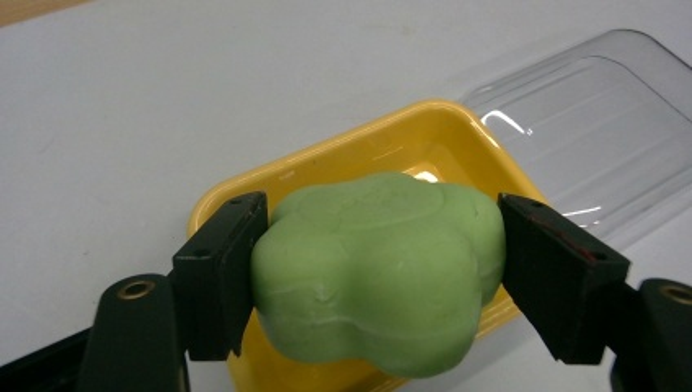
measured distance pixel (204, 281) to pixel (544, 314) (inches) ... 3
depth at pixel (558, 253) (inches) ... 3
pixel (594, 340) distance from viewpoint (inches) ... 3
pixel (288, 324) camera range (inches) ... 3
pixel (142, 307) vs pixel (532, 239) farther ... pixel (532, 239)
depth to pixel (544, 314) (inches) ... 3
